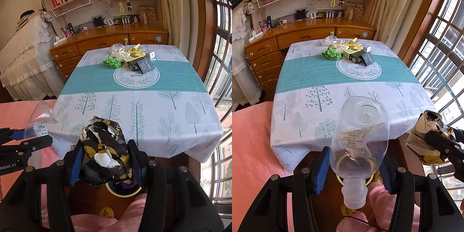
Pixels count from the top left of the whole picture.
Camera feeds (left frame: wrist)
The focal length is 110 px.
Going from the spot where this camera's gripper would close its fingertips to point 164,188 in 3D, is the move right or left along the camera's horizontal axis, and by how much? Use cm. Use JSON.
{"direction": "right", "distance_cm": 3.9}

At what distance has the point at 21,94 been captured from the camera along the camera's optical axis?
1.398 metres

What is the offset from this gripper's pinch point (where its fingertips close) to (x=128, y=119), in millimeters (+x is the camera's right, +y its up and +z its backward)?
(48, 22, -198)

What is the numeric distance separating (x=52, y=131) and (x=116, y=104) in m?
0.245

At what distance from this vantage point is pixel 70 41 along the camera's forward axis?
32.45 inches

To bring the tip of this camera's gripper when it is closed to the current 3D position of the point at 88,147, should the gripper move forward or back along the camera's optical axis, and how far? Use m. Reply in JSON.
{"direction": "back", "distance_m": 0.039}

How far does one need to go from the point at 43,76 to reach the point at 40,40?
465mm

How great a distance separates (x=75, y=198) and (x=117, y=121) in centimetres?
81.7

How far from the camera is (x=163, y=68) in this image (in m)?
0.445

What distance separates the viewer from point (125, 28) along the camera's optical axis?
0.765 m

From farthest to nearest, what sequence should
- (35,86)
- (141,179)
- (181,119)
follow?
(35,86)
(181,119)
(141,179)

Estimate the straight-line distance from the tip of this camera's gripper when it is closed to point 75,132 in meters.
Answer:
0.230

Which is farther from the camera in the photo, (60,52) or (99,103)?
(60,52)

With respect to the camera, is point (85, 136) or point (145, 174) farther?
point (85, 136)

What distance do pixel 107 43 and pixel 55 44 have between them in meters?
0.656

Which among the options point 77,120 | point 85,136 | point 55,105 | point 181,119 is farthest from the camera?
point 55,105

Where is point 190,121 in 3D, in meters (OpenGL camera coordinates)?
(0.232, -0.020, -0.289)

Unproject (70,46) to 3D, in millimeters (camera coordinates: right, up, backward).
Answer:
(-427, 670, -838)

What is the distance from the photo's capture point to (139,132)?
300 millimetres

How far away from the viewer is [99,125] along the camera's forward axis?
106 millimetres

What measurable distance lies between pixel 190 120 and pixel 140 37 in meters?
0.759

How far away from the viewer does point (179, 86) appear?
14.62 inches

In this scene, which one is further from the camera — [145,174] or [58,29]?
[58,29]

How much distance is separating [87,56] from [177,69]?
0.552 metres

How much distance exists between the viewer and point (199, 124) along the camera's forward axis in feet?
0.905

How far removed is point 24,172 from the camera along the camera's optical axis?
49 mm

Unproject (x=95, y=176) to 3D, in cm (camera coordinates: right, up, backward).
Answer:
(-1.6, -5.0, -8.0)
